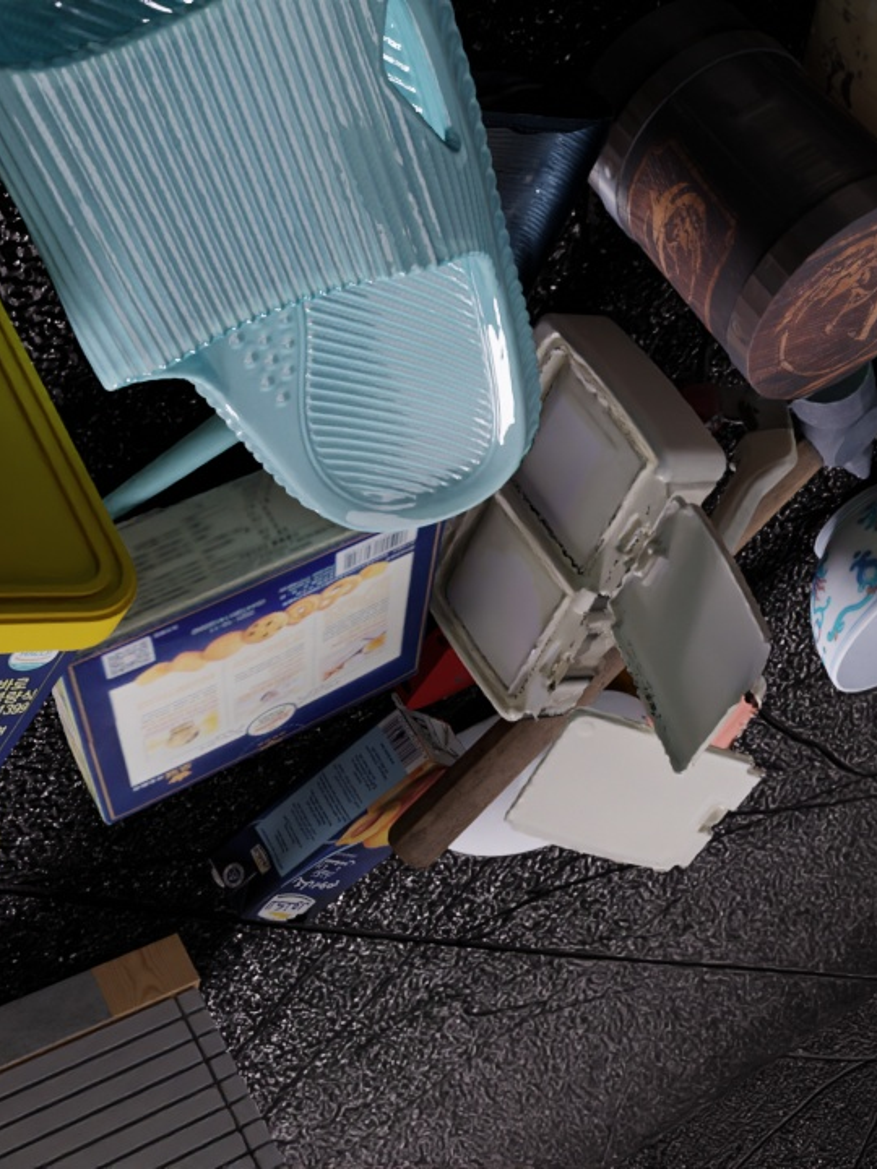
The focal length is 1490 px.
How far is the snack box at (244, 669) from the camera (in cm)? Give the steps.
Edges: (58, 714), (439, 526)
Real size ≈ 15.8 cm
Apparent size = √((439 − 58)² + (714 − 526)²) = 425 px
Depth = focal length × real size ÷ apparent size = 1490 × 15.8 ÷ 425 = 55.4 cm
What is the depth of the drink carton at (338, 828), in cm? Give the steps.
Edges: (239, 905), (456, 733)
Real size ≈ 14.1 cm
Apparent size = √((456 − 239)² + (905 − 733)²) = 277 px
Depth = focal length × real size ÷ apparent size = 1490 × 14.1 ÷ 277 = 75.8 cm
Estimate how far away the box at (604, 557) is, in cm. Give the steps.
Edges: (604, 318), (520, 838)
Real size ≈ 19.4 cm
Apparent size = √((604 − 520)² + (838 − 318)²) = 527 px
Depth = focal length × real size ÷ apparent size = 1490 × 19.4 ÷ 527 = 54.9 cm
